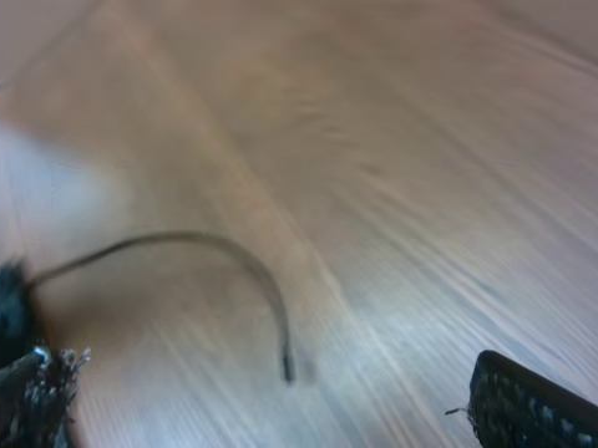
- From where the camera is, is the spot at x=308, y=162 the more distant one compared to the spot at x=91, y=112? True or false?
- False.
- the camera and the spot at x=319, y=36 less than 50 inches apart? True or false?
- True.
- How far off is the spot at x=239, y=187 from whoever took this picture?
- 21.0 inches.
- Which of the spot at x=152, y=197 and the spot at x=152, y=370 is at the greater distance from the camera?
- The spot at x=152, y=197.
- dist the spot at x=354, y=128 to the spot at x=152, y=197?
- 11.6 inches.
